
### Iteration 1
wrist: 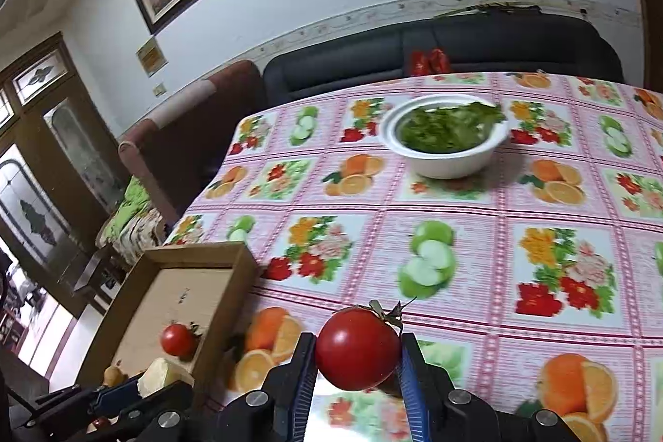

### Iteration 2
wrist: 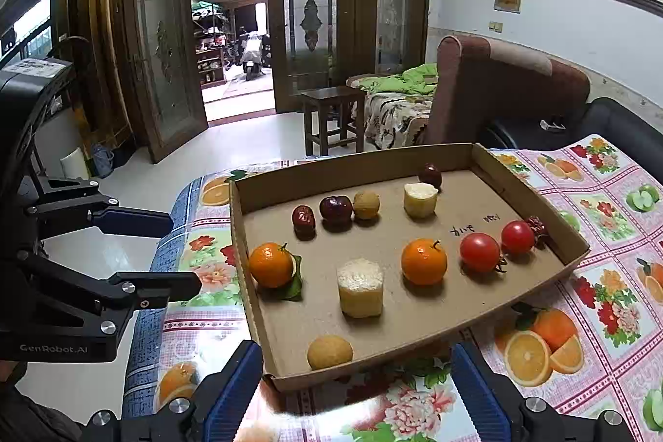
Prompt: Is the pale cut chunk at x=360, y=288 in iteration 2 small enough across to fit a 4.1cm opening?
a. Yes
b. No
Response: a

